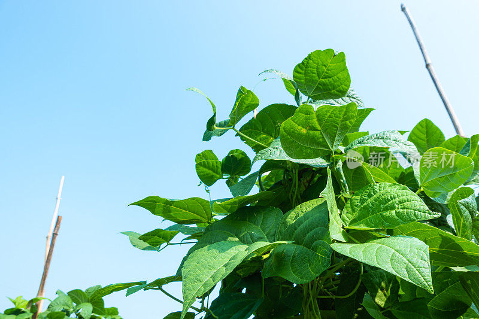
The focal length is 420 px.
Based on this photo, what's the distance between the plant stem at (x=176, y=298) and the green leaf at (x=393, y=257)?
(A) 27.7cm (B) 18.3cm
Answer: A
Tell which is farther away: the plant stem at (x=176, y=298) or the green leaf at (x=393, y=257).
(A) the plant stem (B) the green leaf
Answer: A
